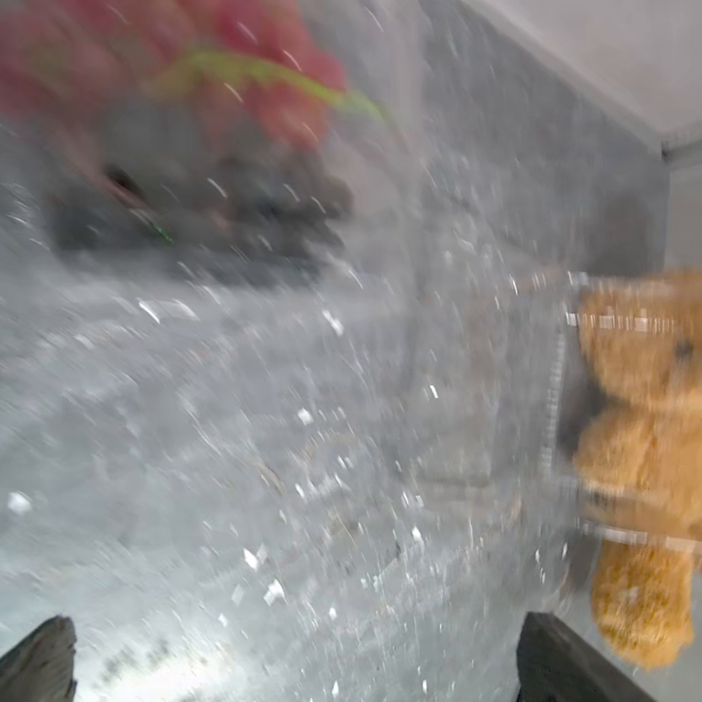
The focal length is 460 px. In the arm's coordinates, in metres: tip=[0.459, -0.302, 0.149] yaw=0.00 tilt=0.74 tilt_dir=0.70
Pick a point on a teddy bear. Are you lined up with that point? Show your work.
Teddy bear: pixel (672, 333)
Going straight down, the gripper lands at: (129, 509)
Gap right in the image: about 0.395 m
Gap up in the image: about 0.089 m
Image right, in the arm's axes = (cos(yaw), sin(yaw)) = (cos(0.00), sin(0.00)) = (1.000, 0.000)
Image up, in the arm's axes = (-sin(yaw), cos(yaw)) = (0.000, 1.000)
Move = gap right * image right + gap up * image up = 0.395 * (1.000, 0.000) + 0.089 * (0.000, 1.000) = (0.395, 0.089) m
New position = tip + move = (0.459, -0.302) + (0.395, 0.089) = (0.854, -0.213) m
Distance to move = sqrt(0.395^2 + 0.089^2) = 0.405 m
Lined up (within 0.02 m)? 0.405 >= 0.02, so no
